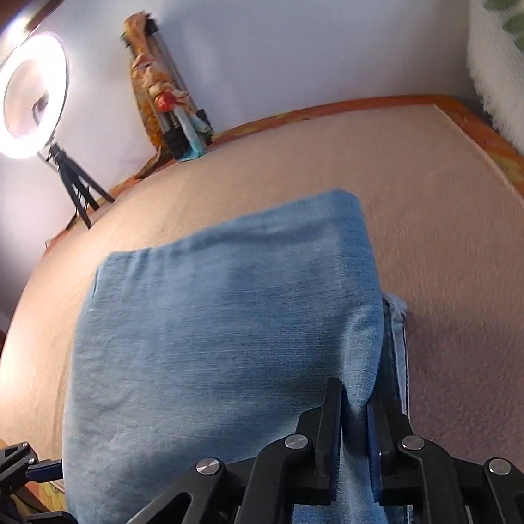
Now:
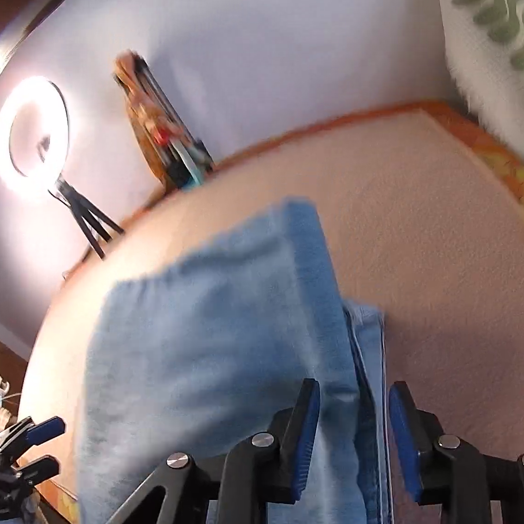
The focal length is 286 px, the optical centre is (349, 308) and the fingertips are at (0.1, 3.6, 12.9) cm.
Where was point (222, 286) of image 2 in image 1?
[245, 269]
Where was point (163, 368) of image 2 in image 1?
[169, 355]
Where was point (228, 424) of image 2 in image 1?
[249, 422]
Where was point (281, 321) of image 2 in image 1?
[314, 311]
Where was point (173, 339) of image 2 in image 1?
[181, 323]
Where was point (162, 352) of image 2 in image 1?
[168, 336]
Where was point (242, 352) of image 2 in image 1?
[268, 342]
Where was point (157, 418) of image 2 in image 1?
[160, 410]
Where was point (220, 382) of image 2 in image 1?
[240, 375]
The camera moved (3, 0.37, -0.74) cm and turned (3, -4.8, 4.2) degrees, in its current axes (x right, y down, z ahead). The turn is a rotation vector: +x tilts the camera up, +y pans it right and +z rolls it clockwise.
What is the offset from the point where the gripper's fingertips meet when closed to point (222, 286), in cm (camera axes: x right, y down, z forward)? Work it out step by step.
In image 1: (245, 269)
Lens distortion: too large to triangulate
Estimated depth ≈ 17.6 cm
Right of the camera ≈ -8.5 cm
Down from the camera ≈ -1.4 cm
From the fingertips = (right, down, depth) - fingertips = (-8.5, -1.4, 17.6) - (0.1, 3.6, 12.9) = (-8.6, -5.0, 4.7) cm
Would the fingertips close on that exact spot? no
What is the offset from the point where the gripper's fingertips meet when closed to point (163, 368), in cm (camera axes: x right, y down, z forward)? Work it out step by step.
In image 1: (169, 355)
Lens distortion: too large to triangulate
Estimated depth ≈ 15.8 cm
Right of the camera ≈ -12.4 cm
Down from the camera ≈ 4.0 cm
From the fingertips = (right, down, depth) - fingertips = (-12.4, 4.0, 15.8) - (0.1, 3.6, 12.9) = (-12.5, 0.4, 2.9) cm
Would the fingertips close on that exact spot? no
